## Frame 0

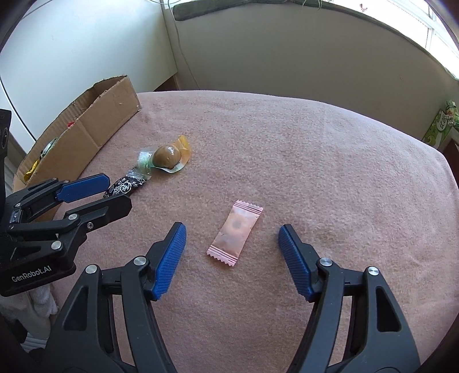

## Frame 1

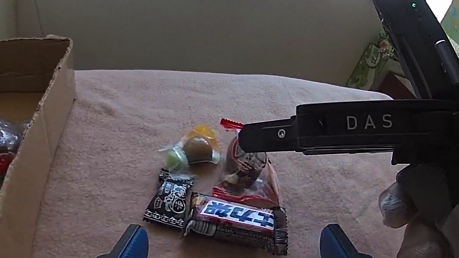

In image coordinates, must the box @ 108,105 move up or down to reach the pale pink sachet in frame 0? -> Down.
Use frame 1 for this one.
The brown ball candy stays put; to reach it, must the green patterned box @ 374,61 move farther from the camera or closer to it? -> Closer.
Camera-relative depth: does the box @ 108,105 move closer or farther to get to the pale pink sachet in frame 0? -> Closer.
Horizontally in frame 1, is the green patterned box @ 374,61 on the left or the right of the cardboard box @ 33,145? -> Right.
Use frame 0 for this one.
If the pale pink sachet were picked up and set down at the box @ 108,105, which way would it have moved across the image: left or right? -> Left.
